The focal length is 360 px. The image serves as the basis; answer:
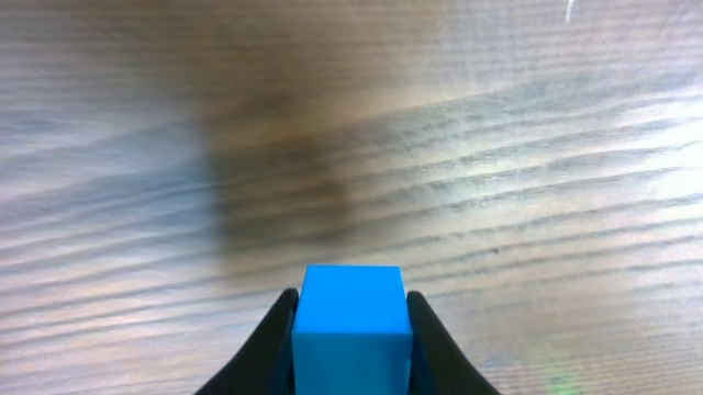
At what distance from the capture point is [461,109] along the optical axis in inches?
4.42

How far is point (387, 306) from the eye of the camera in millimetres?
80

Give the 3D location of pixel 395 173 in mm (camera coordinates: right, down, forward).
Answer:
(15, -9, 119)

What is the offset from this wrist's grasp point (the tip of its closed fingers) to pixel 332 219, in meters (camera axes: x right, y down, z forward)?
(-0.006, -0.024, 0.025)

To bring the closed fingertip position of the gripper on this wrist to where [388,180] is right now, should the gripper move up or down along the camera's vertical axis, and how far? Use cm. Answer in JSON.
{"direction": "up", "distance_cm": 3.7}

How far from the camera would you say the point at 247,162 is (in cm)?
11.5

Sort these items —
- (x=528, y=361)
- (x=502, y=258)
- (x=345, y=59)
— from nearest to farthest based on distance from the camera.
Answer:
1. (x=345, y=59)
2. (x=502, y=258)
3. (x=528, y=361)

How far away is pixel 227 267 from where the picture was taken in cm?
12.9

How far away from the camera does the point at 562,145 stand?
11.9 centimetres

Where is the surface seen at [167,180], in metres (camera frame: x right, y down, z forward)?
(-0.059, -0.007, 0.115)

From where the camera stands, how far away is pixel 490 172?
0.121 m

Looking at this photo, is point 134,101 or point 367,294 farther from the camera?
point 134,101

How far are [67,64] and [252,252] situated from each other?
7.7cm

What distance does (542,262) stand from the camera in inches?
5.37

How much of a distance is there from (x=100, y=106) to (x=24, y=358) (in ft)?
0.354

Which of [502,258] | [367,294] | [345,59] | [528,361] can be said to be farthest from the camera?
[528,361]

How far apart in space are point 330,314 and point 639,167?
11.9 cm

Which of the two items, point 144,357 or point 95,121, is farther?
point 144,357

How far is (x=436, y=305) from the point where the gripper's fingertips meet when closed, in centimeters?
5.5

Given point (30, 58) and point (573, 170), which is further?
point (573, 170)

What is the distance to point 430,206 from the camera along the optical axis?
0.409ft

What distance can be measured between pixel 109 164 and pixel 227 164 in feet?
0.120

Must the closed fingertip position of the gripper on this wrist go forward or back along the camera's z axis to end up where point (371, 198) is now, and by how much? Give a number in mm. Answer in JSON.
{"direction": "forward", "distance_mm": 23}

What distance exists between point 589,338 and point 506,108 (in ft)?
0.363

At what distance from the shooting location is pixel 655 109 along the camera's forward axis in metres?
0.116

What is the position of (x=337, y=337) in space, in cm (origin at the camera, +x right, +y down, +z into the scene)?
(-0.2, 2.8, 7.3)

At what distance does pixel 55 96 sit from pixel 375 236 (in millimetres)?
107
